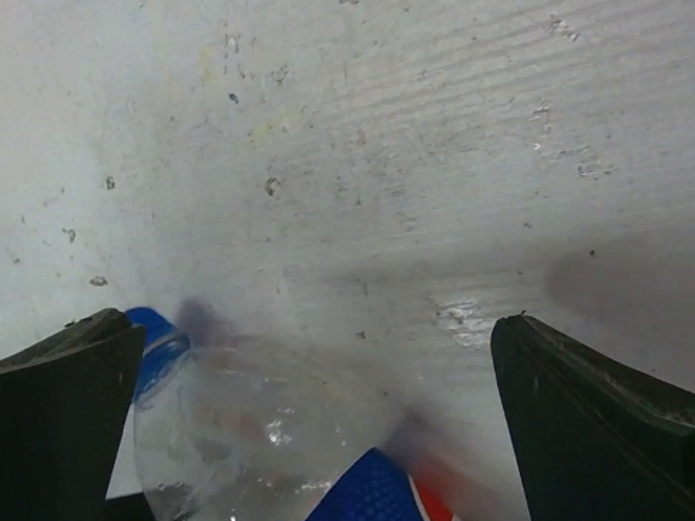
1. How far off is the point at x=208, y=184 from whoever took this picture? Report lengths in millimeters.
212 mm, roughly.
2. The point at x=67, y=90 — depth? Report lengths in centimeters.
I'd say 23.6 cm.
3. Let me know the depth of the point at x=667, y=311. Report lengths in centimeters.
It's 15.2 cm away.
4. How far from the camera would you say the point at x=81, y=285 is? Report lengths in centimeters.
26.1 cm, roughly.
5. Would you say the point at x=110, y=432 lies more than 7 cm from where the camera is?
yes
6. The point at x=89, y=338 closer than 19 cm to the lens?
yes
